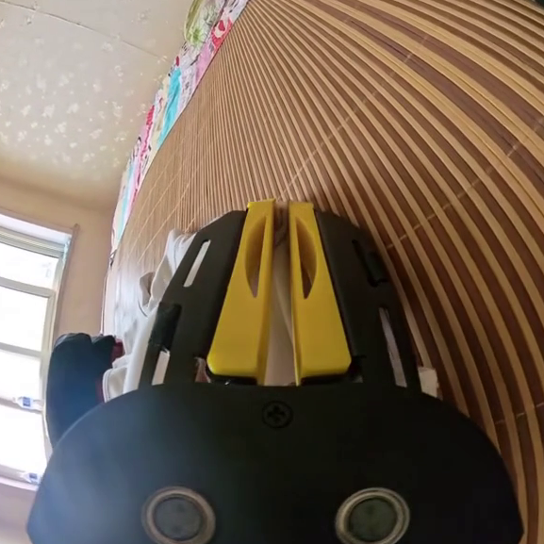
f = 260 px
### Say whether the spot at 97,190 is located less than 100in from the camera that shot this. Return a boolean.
True

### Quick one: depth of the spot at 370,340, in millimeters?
Approximately 69mm

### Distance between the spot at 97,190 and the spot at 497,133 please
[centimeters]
Approximately 222.2cm

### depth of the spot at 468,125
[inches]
Approximately 3.3in

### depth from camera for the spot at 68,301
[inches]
Approximately 59.3in

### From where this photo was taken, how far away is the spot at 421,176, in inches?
Approximately 4.1in

